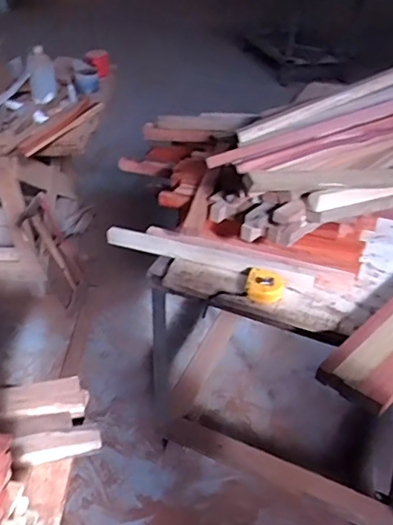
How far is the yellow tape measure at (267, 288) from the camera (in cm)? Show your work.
Endpoints: (244, 286), (285, 286)
Physical span ≈ 7.7 cm
Span in the image = 285 − 244 = 41 px
Focal length ≈ 520 px
Distance = focal length × physical span / span in the image = 520 × 7.7 / 41 = 97.7 cm
